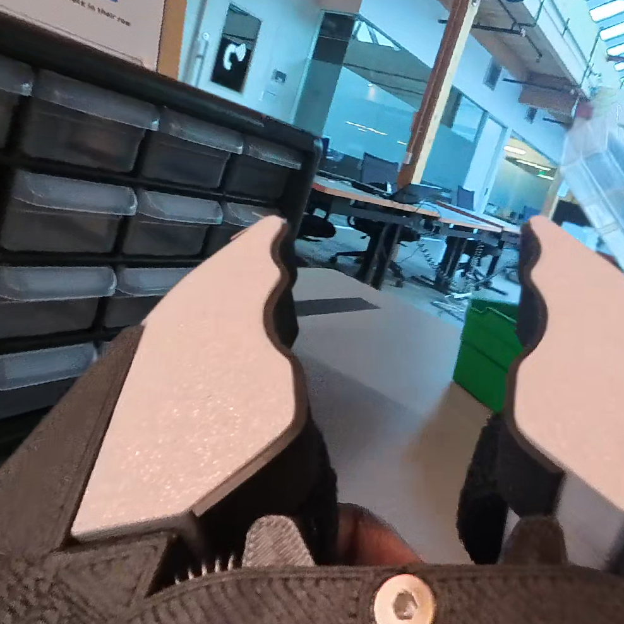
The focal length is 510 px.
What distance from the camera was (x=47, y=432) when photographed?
0.082 m

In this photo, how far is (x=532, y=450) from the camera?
66 mm

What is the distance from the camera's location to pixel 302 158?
374 mm

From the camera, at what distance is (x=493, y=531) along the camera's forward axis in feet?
0.716

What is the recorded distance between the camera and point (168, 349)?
0.304 ft

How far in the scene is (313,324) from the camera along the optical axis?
65.1 cm

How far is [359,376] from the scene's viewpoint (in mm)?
534

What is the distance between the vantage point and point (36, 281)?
282mm

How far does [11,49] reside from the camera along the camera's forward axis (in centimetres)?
22.4
